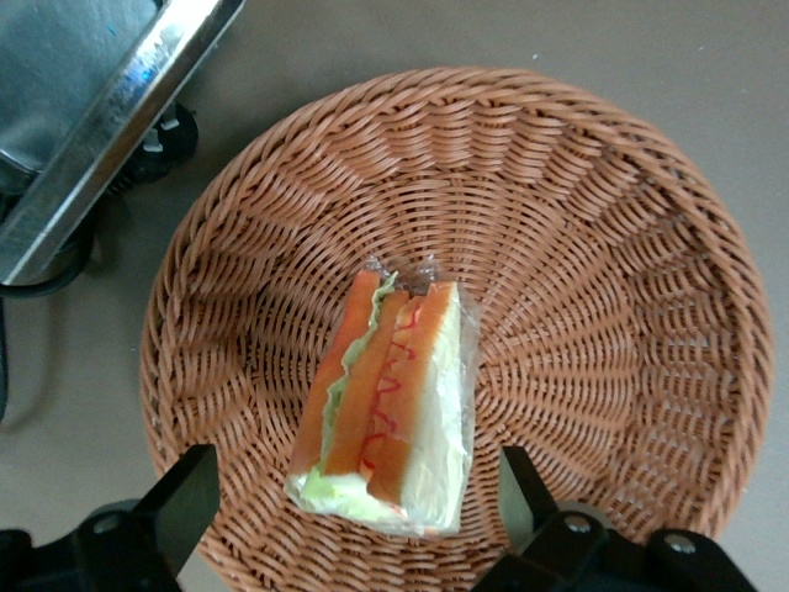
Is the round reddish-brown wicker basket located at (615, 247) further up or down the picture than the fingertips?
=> up
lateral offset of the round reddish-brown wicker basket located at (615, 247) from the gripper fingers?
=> 12.7cm right
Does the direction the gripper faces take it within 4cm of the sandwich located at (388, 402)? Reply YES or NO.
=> YES
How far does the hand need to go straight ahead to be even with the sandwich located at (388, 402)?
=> 0.5cm
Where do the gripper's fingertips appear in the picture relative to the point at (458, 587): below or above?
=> above
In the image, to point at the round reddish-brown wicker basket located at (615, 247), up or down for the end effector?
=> up
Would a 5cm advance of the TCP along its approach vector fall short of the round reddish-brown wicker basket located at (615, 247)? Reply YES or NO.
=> YES
